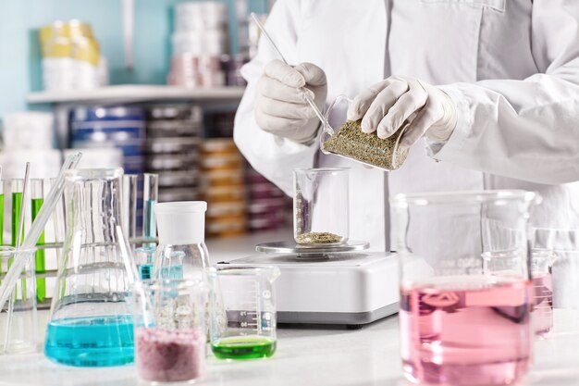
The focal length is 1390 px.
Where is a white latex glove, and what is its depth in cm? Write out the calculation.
Location: (404, 108)
Opposite edges: (351, 104), (456, 117)
Span in pixels = sqrt((456 - 351)**2 + (117 - 104)**2) = 106 px
Real span ~ 13.1 cm
Distance = focal length * real span / span in pixels = 1390 * 13.1 / 106 = 171.8 cm
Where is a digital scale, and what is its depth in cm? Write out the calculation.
Location: (329, 281)
Opposite edges: (218, 263), (398, 292)
Span in pixels = sqrt((398 - 218)**2 + (292 - 263)**2) = 182 px
Real span ~ 21.0 cm
Distance = focal length * real span / span in pixels = 1390 * 21.0 / 182 = 160.4 cm
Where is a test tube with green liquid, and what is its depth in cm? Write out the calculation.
Location: (41, 241)
Opposite edges: (36, 179), (42, 301)
Span in pixels = sqrt((42 - 36)**2 + (301 - 179)**2) = 122 px
Real span ~ 15.0 cm
Distance = focal length * real span / span in pixels = 1390 * 15.0 / 122 = 170.9 cm
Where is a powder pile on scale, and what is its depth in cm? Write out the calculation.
Location: (318, 238)
Opposite edges: (295, 238), (343, 238)
Span in pixels = 343 - 295 = 48 px
Real span ~ 5.9 cm
Distance = focal length * real span / span in pixels = 1390 * 5.9 / 48 = 170.9 cm
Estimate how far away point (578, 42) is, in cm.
195.2
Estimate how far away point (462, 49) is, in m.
2.06
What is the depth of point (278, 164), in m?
2.20
